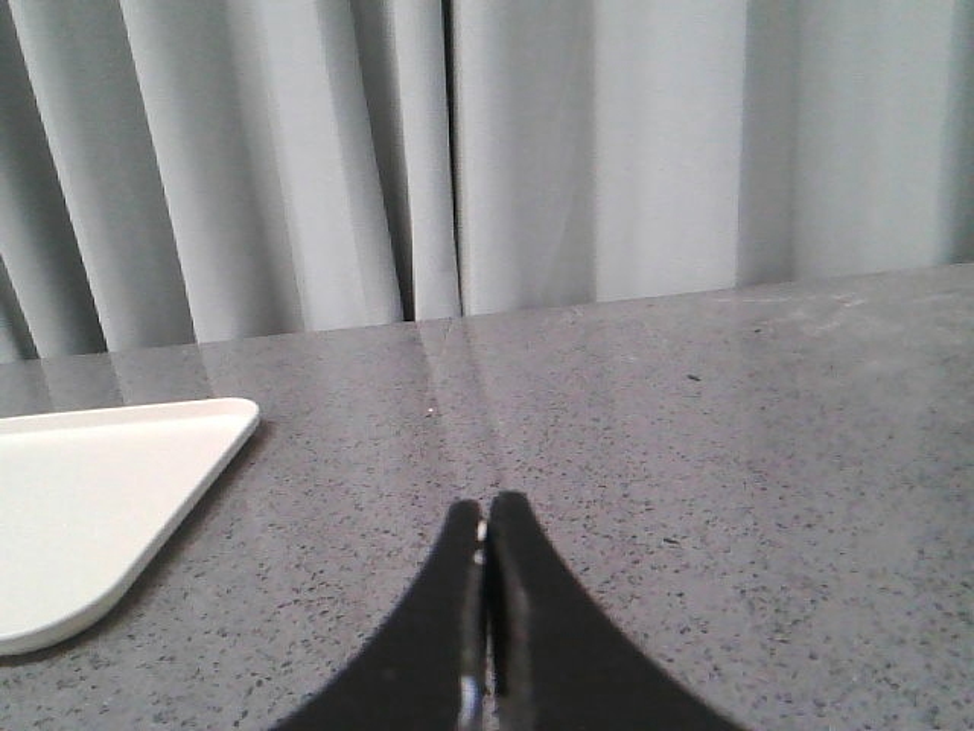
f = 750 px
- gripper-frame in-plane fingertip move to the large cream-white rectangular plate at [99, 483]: 21.4 cm left, 14.3 cm down
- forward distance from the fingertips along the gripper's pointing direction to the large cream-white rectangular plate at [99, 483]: 26.1 cm
